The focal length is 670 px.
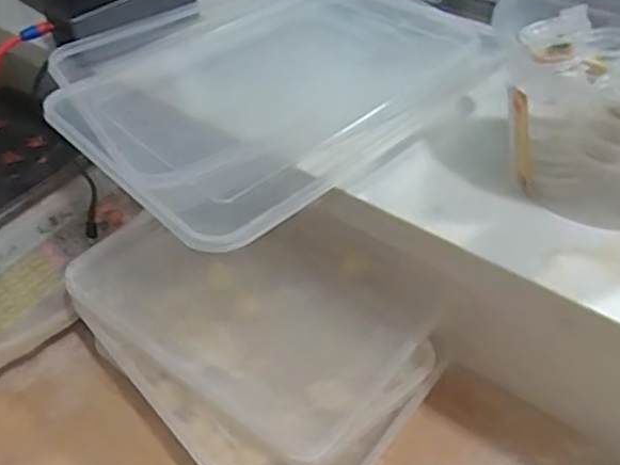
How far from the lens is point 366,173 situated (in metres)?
0.46

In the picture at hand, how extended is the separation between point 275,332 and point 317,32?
0.27 m

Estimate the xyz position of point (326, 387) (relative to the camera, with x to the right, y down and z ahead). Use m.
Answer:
(0.012, 0.118, 0.519)

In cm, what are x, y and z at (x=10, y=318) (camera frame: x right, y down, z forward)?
(-28.5, 8.1, 64.5)

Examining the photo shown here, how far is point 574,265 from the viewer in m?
0.40

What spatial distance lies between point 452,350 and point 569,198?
221 mm

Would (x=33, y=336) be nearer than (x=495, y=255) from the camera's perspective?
No

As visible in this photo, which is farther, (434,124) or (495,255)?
(434,124)

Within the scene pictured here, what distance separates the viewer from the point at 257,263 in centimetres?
64.1

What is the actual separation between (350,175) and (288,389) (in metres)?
0.18

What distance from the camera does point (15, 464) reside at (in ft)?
1.99

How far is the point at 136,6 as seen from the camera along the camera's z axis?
574 mm

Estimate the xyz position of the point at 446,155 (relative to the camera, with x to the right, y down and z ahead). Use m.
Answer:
(0.097, -0.055, 0.474)

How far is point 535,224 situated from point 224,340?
0.28 m

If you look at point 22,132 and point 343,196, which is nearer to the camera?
point 343,196

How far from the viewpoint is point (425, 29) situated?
0.53m

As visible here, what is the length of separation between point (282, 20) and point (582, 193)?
309 mm

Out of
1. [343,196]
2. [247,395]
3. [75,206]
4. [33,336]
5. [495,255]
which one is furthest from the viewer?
[75,206]

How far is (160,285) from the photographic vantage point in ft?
2.06

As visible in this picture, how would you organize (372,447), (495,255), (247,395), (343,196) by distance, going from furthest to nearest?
(372,447)
(247,395)
(343,196)
(495,255)

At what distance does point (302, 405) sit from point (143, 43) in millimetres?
332

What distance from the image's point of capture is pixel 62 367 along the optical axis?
2.216ft

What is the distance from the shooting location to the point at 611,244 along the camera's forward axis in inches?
16.10
